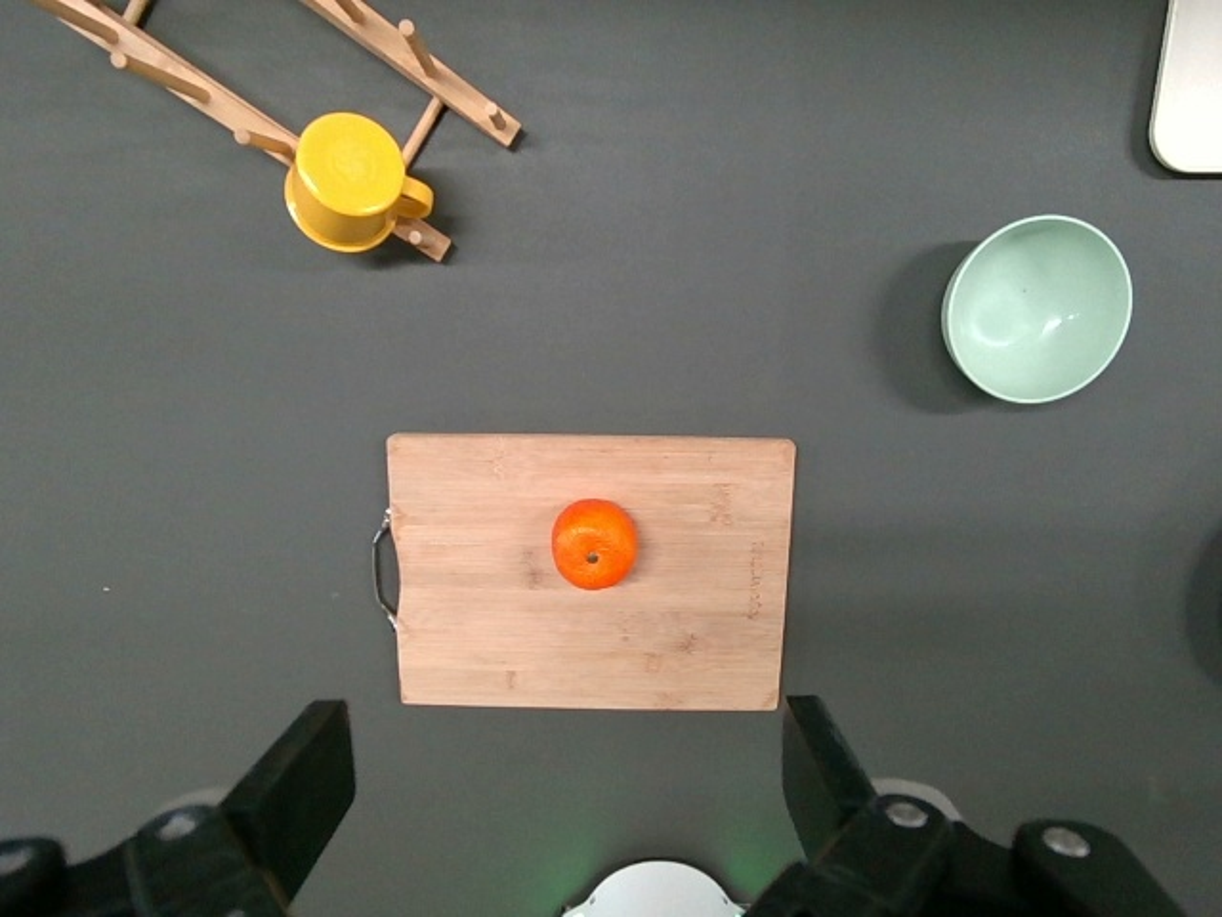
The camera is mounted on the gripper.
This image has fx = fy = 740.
Suppose a life-size photo of the pale green bowl located at column 1037, row 306 is scaled to the real-world size of the orange located at column 592, row 533. Does it get enlarged?
Answer:
No.
If a label said the orange located at column 592, row 533 is shorter than the cutting board located at column 493, row 631, would the label be inaccurate?
Answer:
No.
